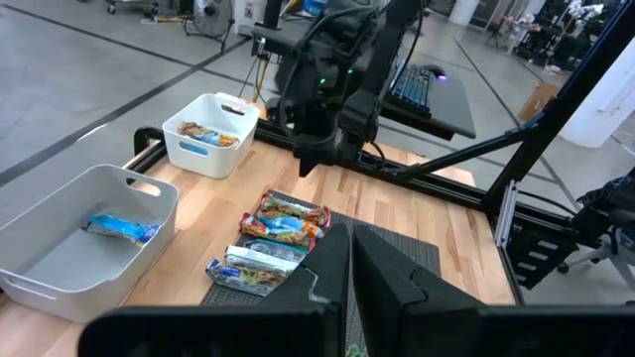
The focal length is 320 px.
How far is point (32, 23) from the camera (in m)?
2.92
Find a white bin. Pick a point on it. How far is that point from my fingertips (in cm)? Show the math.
Where the fingertips would meet: pixel (350, 237), depth: about 11.0 cm
White bin: pixel (71, 269), depth: about 42.2 cm
Ahead = object depth - fingertip depth = 42.2 - 11.0 = 31.2 cm
Right of the fingertips: about -34.0 cm
Down from the fingertips: about 9.8 cm
Straight-line distance = sqrt(ahead^2 + right^2 + down^2) = sqrt(31.2^2 + (-34.0)^2 + 9.8^2) = 47.2 cm
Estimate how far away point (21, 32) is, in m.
2.74
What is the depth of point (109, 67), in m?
2.64
